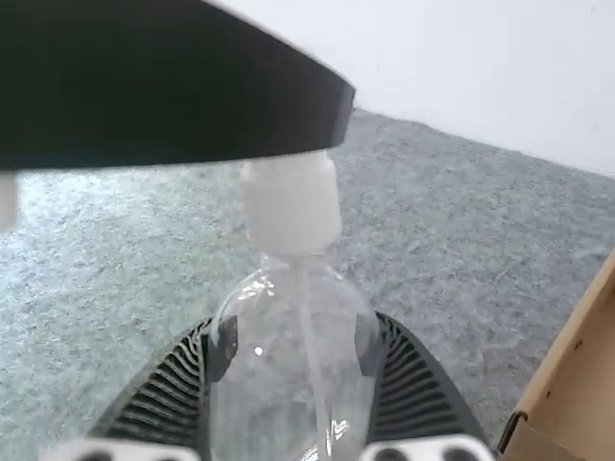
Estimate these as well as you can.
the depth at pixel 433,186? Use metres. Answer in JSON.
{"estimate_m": 0.380}
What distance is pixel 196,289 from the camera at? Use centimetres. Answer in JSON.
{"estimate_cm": 29.4}
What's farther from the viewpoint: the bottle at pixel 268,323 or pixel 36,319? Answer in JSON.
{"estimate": "pixel 36,319"}
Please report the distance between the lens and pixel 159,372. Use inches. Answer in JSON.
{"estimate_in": 3.7}
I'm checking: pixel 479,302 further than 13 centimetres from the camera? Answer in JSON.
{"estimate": true}
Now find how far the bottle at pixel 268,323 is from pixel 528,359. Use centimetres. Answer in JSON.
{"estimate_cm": 19.6}
